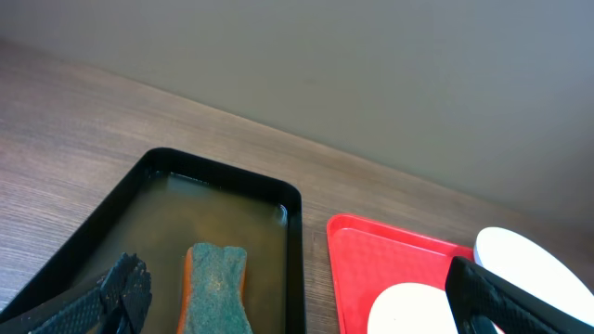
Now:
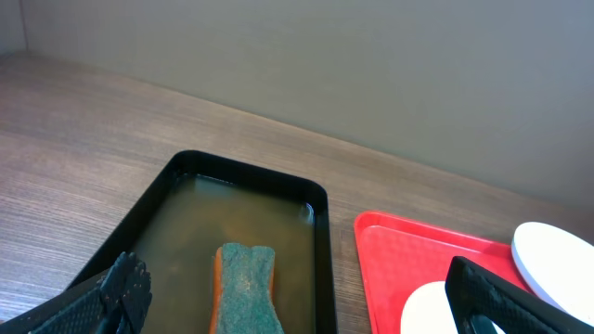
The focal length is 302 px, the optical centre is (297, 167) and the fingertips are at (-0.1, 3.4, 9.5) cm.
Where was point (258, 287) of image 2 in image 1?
[229, 288]
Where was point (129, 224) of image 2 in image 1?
[95, 222]
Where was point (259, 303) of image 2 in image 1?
[229, 304]
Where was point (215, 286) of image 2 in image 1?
[185, 286]
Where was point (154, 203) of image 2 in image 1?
[123, 201]
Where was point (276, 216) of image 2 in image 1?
[249, 217]
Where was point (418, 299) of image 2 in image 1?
[385, 300]
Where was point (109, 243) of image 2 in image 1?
[71, 241]
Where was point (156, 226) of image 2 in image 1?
[124, 225]
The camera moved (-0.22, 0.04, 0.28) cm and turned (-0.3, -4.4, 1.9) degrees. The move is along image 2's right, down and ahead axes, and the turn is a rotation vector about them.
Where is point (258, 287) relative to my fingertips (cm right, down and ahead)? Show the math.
Same point in image 1: (229, 288)
Lens distortion: small
Corrected for the turn = (229, 288) rotated by (0.3, 4.4, -1.9) degrees = (257, 286)
Shift in x = 257 - 258 = -1 px, too small to triangulate
Depth ≈ 24.1 cm
Right of the camera = (x - centre x) · depth / focal length = (258 - 297) · 24.1 / 302 = -3.1 cm
Down from the camera = (y - centre y) · depth / focal length = (287 - 167) · 24.1 / 302 = 9.6 cm
Offset = (right, down, depth) - fingertips = (-3.1, 9.6, 24.1) - (-0.1, 3.4, 9.5) = (-3.0, 6.2, 14.6) cm
Between the fingers? no
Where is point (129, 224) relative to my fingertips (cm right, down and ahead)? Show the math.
Same point in image 1: (95, 222)
Lens distortion: small
Corrected for the turn = (95, 222) rotated by (0.3, 4.4, -1.9) degrees = (129, 224)
Shift in x = 129 - 129 = 0 px, too small to triangulate
Depth ≈ 26.3 cm
Right of the camera = (x - centre x) · depth / focal length = (129 - 297) · 26.3 / 302 = -14.6 cm
Down from the camera = (y - centre y) · depth / focal length = (224 - 167) · 26.3 / 302 = 5.0 cm
Offset = (right, down, depth) - fingertips = (-14.6, 5.0, 26.3) - (-0.1, 3.4, 9.5) = (-14.5, 1.6, 16.8) cm
Between the fingers? no
